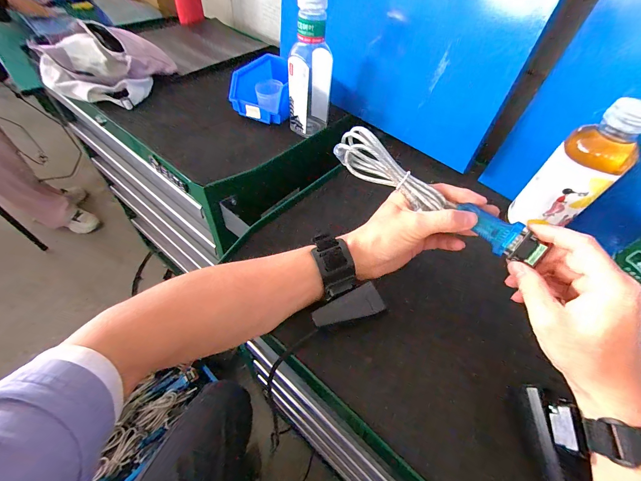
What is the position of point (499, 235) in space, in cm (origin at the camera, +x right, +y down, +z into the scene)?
(16.9, -0.4, 27.1)

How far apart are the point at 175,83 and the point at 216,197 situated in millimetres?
369

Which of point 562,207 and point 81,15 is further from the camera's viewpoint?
point 81,15

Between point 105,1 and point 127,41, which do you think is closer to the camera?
point 127,41

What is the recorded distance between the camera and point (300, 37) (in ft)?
1.389

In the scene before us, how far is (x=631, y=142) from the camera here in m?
0.307

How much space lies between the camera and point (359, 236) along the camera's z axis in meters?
0.288

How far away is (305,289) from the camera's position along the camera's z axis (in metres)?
0.279

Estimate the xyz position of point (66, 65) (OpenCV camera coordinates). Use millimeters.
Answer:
(-440, -303, 499)

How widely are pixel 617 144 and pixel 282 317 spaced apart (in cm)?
40.5

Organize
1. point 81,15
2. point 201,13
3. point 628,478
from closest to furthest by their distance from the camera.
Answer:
point 628,478 < point 201,13 < point 81,15

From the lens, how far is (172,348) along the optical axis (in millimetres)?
250

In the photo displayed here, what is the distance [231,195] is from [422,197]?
278 mm

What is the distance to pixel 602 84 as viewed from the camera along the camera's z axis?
0.367 m

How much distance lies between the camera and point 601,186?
0.322 metres

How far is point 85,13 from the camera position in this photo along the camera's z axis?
1.301m

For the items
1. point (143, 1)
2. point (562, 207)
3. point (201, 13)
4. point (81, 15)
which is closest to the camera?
point (562, 207)

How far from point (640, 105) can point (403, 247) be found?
27.8 centimetres

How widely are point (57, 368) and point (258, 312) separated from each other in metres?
0.142

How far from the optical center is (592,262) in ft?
0.738

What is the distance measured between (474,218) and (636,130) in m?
0.197

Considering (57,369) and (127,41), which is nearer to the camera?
(57,369)

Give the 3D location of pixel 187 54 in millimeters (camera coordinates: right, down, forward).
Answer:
(-323, -450, 697)
